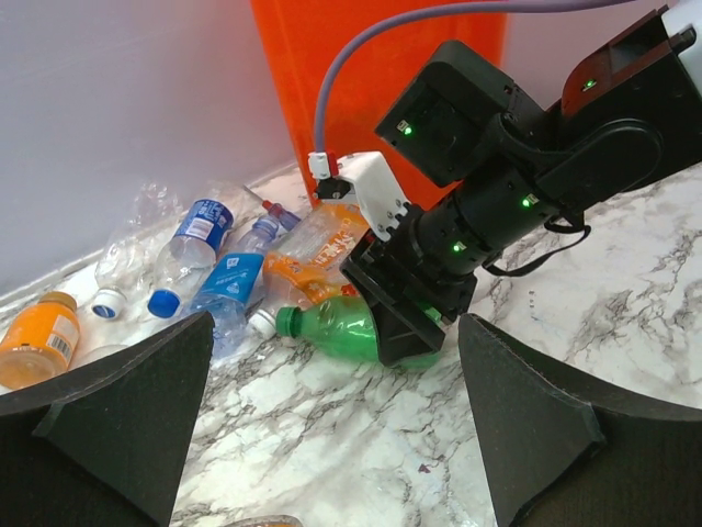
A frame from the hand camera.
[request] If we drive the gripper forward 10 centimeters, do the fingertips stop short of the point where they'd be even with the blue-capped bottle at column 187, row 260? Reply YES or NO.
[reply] YES
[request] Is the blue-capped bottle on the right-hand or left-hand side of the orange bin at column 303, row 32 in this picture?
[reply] Left
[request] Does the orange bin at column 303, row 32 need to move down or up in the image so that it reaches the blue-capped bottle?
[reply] Down
